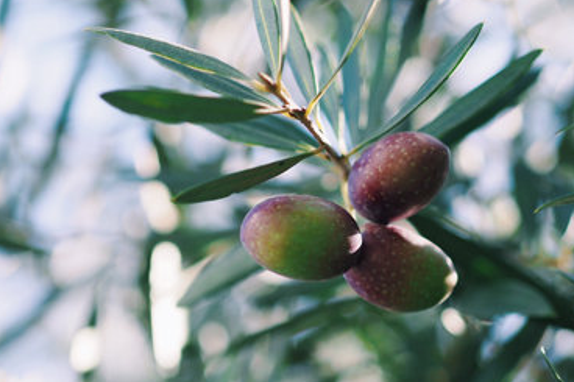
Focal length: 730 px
Query: Is the breadth of the purple olive located at (301, 237) smaller than 1.3in? Write 1 for yes and 0 for no.
Result: 1
Query: From where this photo was taken, how far away is the purple olive located at (301, 237), in inches? Leave out the unit.
Result: 5.4
